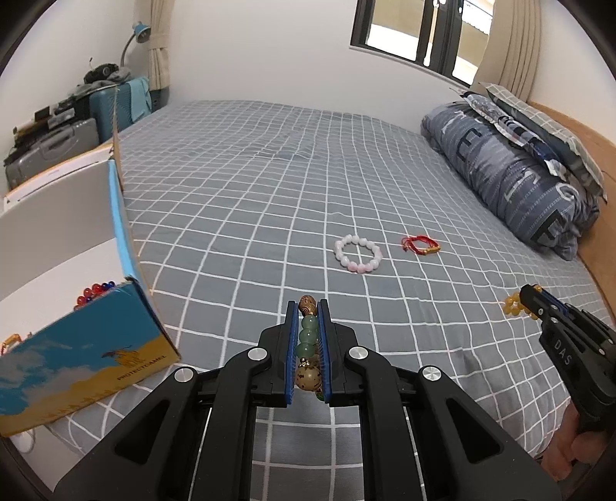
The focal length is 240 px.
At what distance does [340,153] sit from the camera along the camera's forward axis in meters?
0.723

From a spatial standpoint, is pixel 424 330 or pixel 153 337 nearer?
pixel 153 337

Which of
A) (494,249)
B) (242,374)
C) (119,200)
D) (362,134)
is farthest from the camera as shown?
(362,134)

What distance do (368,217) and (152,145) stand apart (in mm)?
709

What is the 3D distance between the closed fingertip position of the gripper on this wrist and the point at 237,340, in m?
0.109

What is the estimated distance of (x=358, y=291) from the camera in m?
0.272

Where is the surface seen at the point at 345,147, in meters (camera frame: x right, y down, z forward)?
(0.136, -0.376, 0.777)

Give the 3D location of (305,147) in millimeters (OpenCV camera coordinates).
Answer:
(-6, -331, 695)

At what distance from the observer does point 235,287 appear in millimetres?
250

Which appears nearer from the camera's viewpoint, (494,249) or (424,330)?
(424,330)

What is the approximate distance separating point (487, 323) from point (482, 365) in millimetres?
77

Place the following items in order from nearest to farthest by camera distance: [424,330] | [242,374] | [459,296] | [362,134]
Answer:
[242,374]
[424,330]
[459,296]
[362,134]

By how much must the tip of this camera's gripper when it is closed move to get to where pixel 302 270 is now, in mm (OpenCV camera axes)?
(-6, -14, 153)

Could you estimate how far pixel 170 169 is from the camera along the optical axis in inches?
18.55

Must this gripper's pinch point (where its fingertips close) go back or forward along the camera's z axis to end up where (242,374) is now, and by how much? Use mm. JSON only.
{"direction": "back", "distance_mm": 66}

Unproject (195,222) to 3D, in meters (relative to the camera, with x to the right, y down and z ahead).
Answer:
(-0.166, -0.046, 0.324)

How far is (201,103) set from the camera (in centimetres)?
94.9

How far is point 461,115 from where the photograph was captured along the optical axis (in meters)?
0.749

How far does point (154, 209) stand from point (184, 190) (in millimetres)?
78

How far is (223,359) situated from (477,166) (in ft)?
3.048

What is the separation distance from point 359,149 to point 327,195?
1.431 feet

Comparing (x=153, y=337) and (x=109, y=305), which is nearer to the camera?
(x=109, y=305)

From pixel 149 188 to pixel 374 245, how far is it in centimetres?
43.4

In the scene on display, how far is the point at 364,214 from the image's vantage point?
423mm

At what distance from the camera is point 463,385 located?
0.187 metres

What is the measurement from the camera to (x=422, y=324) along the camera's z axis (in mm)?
247

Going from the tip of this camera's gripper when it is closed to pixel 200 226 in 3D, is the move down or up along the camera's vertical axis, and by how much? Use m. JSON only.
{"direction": "up", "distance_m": 0.073}
